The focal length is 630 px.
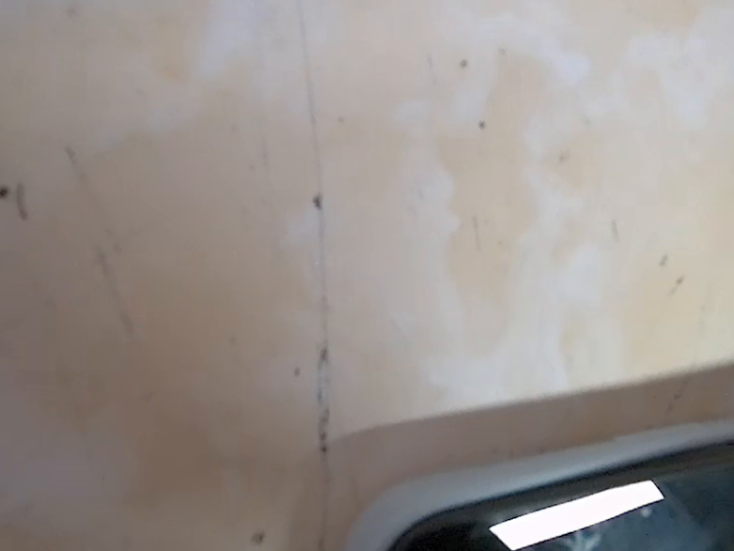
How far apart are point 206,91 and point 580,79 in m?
0.06

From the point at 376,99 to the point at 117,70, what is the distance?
0.111 ft

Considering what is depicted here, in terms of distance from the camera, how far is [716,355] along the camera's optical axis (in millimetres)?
112

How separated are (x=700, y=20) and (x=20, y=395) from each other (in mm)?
120

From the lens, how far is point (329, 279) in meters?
0.10

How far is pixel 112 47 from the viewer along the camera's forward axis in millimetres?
89

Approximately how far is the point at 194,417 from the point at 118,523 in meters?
0.02

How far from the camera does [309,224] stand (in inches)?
3.72

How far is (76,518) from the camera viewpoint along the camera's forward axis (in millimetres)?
88

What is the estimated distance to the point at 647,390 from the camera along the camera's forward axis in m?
0.11

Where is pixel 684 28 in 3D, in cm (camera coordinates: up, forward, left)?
(4.1, 10.9, -5.7)

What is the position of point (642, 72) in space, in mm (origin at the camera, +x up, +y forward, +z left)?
(33, 107, -48)

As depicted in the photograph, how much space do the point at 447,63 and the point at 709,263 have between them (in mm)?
60

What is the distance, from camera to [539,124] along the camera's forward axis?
103 millimetres

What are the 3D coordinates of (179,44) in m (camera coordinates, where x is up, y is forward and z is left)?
(0.028, 0.091, 0.024)

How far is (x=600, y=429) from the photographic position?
0.11 m

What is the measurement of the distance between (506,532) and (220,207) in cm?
5.8

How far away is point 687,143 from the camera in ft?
0.36
